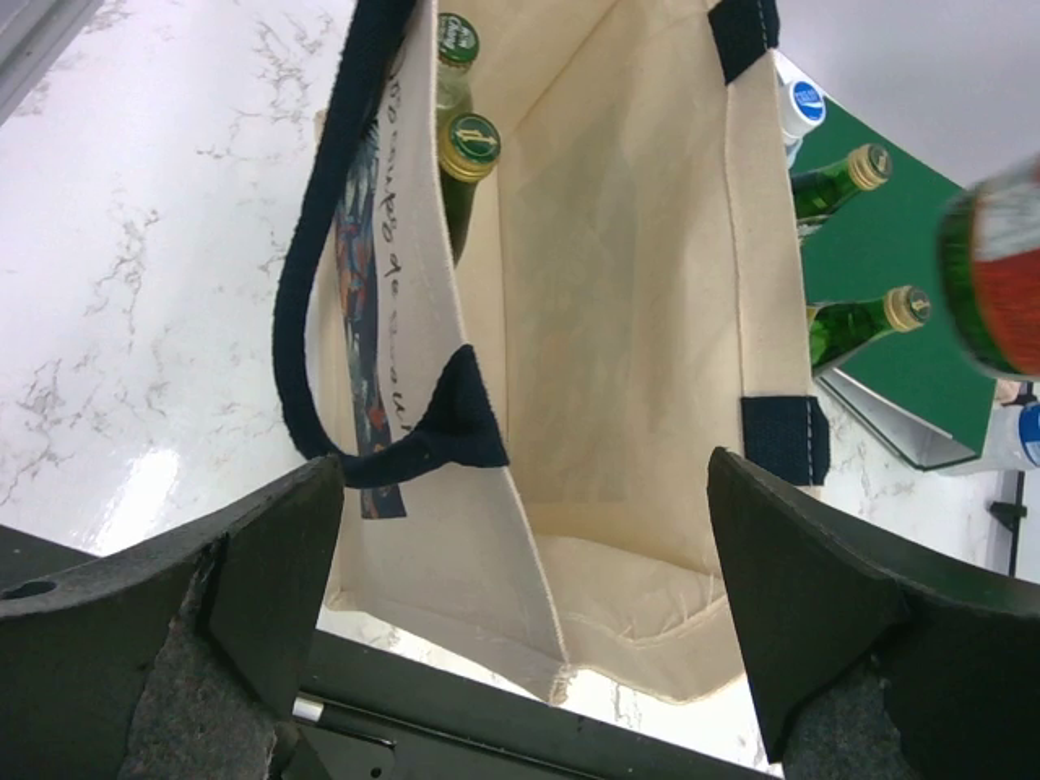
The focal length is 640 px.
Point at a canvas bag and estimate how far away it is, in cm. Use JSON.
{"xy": [623, 304], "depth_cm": 35.2}
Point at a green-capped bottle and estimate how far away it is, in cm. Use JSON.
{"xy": [467, 145], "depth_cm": 27.9}
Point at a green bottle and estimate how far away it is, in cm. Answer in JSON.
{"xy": [842, 329], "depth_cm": 44.1}
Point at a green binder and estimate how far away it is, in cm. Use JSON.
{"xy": [915, 389], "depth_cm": 60.1}
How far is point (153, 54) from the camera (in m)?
0.41
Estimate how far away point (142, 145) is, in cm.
39.5
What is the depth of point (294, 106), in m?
0.44
